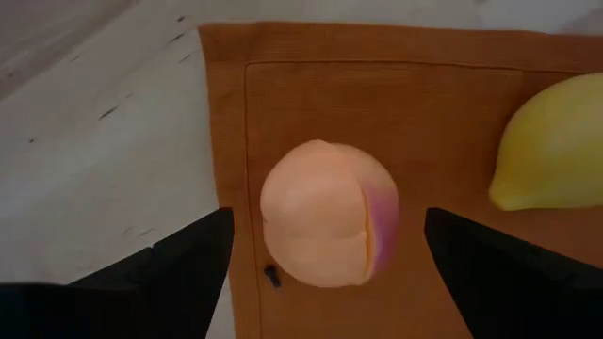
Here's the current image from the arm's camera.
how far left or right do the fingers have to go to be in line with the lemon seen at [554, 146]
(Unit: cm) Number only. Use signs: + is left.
-7.1

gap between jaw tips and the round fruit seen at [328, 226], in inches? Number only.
0.7

